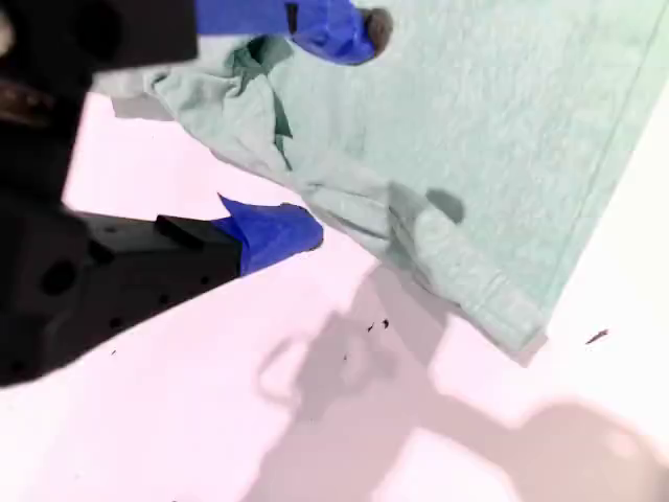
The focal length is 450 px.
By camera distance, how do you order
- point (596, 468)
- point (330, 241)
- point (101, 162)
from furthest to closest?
point (101, 162) → point (330, 241) → point (596, 468)

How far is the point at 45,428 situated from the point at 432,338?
293mm

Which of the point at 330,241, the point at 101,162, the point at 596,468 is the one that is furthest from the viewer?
the point at 101,162

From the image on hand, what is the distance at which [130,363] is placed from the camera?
25.5 cm

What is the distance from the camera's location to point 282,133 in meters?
0.178

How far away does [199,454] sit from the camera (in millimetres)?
222

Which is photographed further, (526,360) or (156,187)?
(156,187)

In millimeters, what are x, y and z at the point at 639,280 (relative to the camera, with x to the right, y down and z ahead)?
(77, 12, 126)

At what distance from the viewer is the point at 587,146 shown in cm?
13.4

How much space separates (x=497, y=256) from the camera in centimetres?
14.4

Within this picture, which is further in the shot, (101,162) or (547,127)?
(101,162)

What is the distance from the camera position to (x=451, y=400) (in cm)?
15.4

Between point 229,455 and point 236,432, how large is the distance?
13 millimetres

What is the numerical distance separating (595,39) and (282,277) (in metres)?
0.144

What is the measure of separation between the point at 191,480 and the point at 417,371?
0.142m

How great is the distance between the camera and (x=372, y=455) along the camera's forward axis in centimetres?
16.9

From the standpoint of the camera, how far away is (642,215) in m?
0.126

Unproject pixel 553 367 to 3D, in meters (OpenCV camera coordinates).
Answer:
(0.059, 0.042, 0.137)

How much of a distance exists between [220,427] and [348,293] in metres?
0.102

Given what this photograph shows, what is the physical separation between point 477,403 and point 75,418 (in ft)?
0.855

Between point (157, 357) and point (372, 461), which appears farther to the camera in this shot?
point (157, 357)

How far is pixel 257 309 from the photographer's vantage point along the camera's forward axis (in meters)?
0.203

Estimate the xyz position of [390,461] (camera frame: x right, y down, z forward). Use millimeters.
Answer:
(12, 87, 165)
